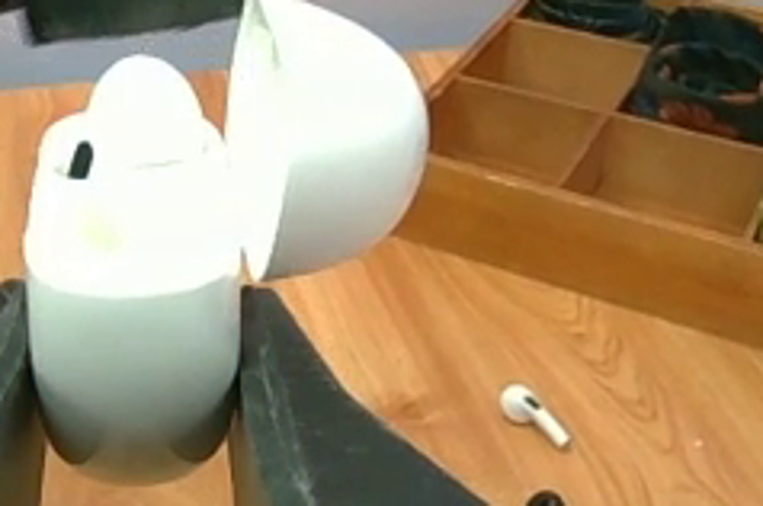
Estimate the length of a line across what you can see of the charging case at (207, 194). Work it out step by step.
Actual span: about 4.7 cm
Endpoints: (39, 405), (347, 20)
Apparent span = sqrt((347 - 39)^2 + (405 - 20)^2) = 493 px
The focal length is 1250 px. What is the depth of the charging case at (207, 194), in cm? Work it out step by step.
Depth = focal length * actual span / apparent span = 1250 * 4.7 / 493 = 11.9 cm
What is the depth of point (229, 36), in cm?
79.0
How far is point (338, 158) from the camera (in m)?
0.113
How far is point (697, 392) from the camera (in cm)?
51.8
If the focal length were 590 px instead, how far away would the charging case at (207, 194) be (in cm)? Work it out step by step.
Depth = focal length * actual span / apparent span = 590 * 4.7 / 493 = 5.6 cm
